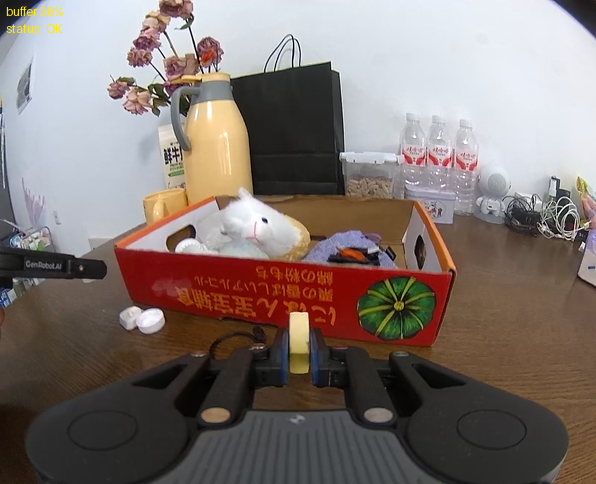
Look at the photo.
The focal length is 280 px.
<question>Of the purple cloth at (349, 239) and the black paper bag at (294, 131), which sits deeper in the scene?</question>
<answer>the black paper bag</answer>
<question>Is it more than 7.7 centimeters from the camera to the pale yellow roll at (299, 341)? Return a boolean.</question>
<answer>true</answer>
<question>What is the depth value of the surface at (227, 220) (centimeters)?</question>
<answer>26 centimeters</answer>
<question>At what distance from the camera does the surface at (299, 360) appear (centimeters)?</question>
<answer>11 centimeters</answer>
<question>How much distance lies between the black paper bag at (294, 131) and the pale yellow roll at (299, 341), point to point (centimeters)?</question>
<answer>53 centimeters</answer>
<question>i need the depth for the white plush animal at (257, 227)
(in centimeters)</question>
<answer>25 centimeters</answer>
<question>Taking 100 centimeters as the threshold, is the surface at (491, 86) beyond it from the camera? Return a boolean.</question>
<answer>false</answer>
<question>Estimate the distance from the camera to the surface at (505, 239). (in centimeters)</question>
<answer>42 centimeters</answer>
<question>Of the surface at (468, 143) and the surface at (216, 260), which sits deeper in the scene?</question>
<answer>the surface at (468, 143)</answer>
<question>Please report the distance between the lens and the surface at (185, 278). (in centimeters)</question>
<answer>24 centimeters</answer>
